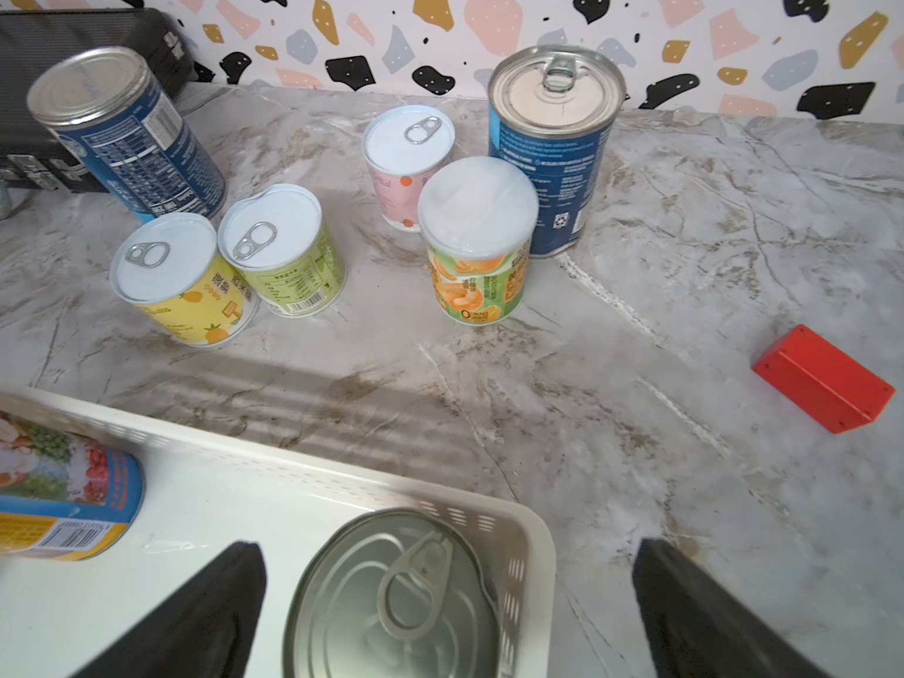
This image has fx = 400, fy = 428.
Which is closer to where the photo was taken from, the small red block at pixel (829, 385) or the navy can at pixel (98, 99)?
small red block

